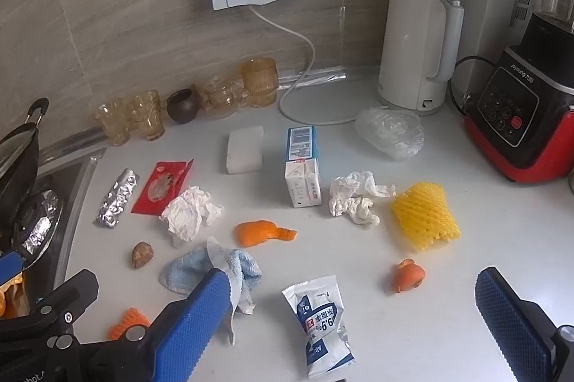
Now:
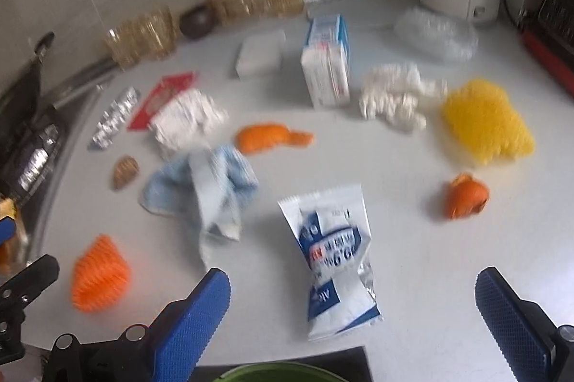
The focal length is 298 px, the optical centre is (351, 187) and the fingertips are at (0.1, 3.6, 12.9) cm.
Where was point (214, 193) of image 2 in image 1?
[236, 285]
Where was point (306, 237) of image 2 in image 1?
[301, 312]
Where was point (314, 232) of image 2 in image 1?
[307, 308]
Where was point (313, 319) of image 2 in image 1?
[310, 364]
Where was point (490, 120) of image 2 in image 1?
[426, 218]
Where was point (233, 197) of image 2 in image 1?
[245, 284]
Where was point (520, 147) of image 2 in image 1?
[449, 236]
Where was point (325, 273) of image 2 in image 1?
[317, 335]
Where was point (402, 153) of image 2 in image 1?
[362, 243]
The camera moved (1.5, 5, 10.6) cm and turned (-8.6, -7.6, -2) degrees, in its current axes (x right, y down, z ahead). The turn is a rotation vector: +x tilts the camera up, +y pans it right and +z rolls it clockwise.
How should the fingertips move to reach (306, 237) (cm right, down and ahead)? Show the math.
In image 1: (301, 312)
Lens distortion: too large to triangulate
Depth ≈ 19.9 cm
Right of the camera = (x − centre x) × depth ÷ focal length = (306 − 351) × 19.9 ÷ 298 = -3.0 cm
Down from the camera = (y − centre y) × depth ÷ focal length = (237 − 187) × 19.9 ÷ 298 = 3.3 cm
From the fingertips = (right, down, depth) − fingertips = (-3.0, 3.3, 19.9) − (0.1, 3.6, 12.9) = (-3.1, -0.3, 7.0) cm
If I closed now, would that point be between the fingertips? no
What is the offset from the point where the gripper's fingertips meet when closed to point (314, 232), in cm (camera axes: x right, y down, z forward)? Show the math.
In image 1: (307, 308)
Lens distortion: too large to triangulate
Depth ≈ 20.0 cm
Right of the camera = (x − centre x) × depth ÷ focal length = (314 − 351) × 20.0 ÷ 298 = -2.5 cm
Down from the camera = (y − centre y) × depth ÷ focal length = (232 − 187) × 20.0 ÷ 298 = 3.0 cm
From the fingertips = (right, down, depth) − fingertips = (-2.5, 3.0, 20.0) − (0.1, 3.6, 12.9) = (-2.6, -0.6, 7.1) cm
If I closed now, would that point be between the fingertips? no
